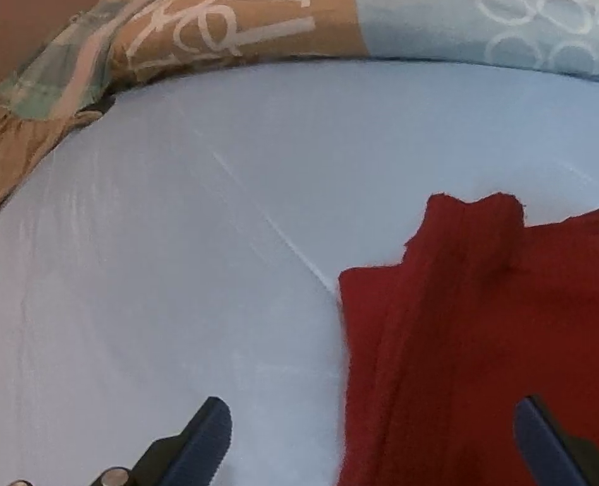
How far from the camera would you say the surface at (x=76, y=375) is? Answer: 22.8cm
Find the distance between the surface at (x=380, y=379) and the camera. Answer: 15.2cm
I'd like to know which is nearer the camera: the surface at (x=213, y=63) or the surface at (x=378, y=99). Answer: The surface at (x=378, y=99)
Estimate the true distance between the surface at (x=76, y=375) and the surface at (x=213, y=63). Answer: 65.5cm
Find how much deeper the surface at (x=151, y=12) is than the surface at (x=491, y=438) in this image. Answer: 58.1cm
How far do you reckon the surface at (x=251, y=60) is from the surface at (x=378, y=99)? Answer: 34.7cm
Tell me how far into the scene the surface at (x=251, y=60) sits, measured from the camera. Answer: 68.2cm
